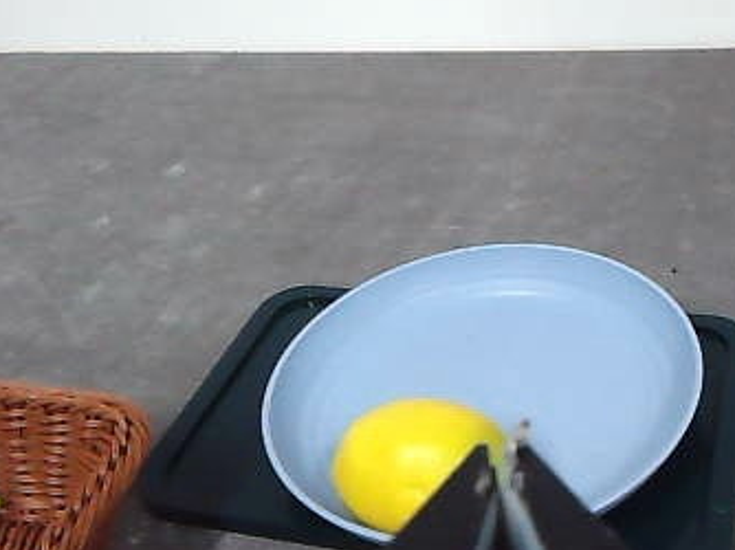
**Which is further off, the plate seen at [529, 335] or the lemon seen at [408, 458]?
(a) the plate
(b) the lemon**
a

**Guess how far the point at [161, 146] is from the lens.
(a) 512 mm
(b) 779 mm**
b

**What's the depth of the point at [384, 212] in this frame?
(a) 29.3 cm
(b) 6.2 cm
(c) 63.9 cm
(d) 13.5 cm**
c

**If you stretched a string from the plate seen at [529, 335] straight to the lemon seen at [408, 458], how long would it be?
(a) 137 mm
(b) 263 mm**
a

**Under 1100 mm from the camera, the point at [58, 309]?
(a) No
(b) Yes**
b

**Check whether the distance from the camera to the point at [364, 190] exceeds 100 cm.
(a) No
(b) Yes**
a

